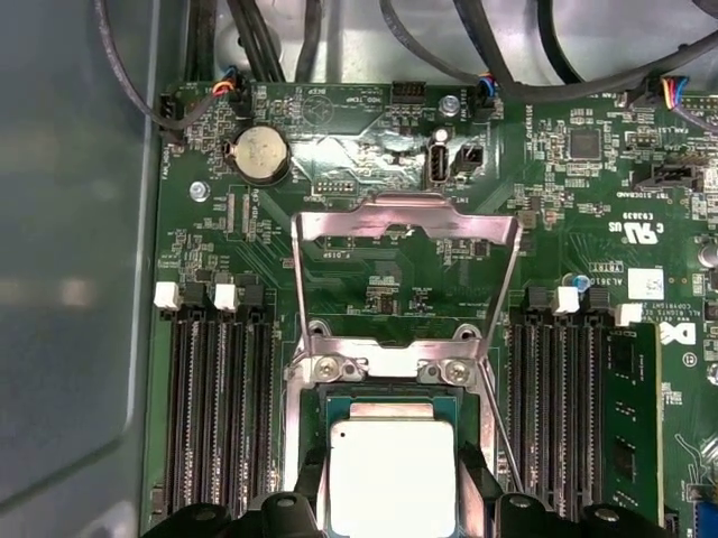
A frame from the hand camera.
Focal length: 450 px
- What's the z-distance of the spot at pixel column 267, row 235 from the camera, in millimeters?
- 168 millimeters, roughly.
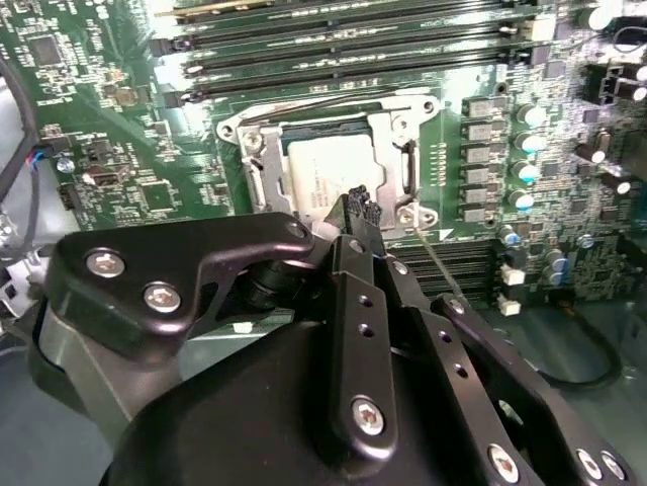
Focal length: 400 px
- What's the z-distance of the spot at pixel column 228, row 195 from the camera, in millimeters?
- 207 millimeters, roughly.
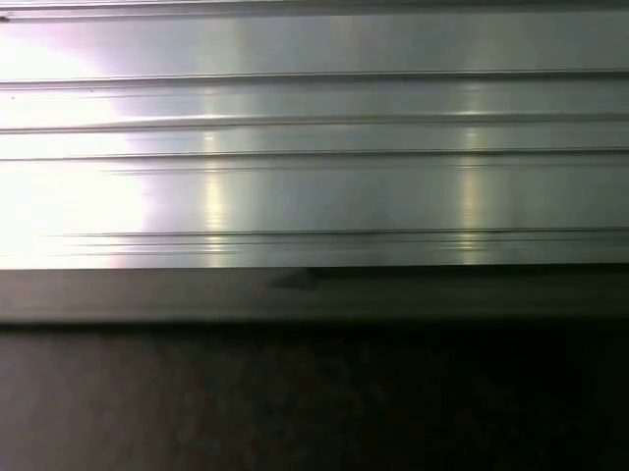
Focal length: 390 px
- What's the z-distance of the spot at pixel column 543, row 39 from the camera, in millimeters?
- 196 millimeters, roughly.
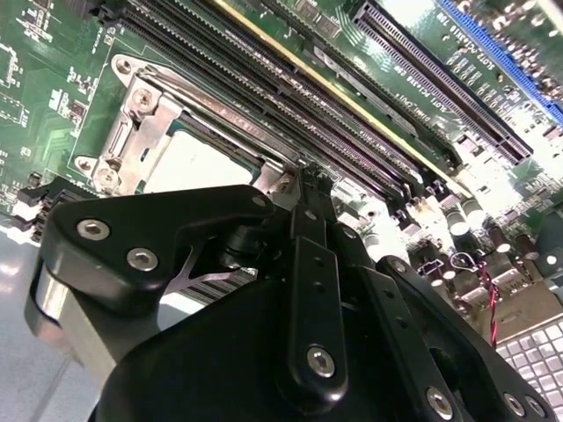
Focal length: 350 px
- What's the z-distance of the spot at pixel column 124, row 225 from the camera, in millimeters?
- 79 millimeters, roughly.
